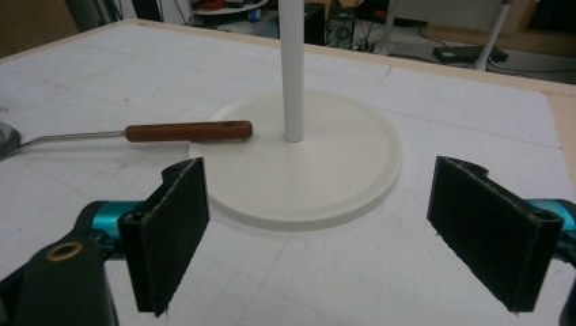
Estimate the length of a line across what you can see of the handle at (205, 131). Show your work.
Actual size: about 12.5 cm
Endpoints: (125, 135), (251, 129)
Size in the image = sqrt((251 - 125)^2 + (135 - 129)^2) = 126 px
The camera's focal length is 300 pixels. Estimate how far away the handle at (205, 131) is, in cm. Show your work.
Distance from the camera = focal length * actual size / size in the image = 300 * 12.5 / 126 = 29.8 cm
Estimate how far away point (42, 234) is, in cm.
23.0
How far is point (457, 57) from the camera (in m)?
1.945
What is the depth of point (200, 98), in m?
0.388
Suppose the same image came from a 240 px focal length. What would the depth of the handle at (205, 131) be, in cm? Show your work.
Distance from the camera = focal length * actual size / size in the image = 240 * 12.5 / 126 = 23.8 cm
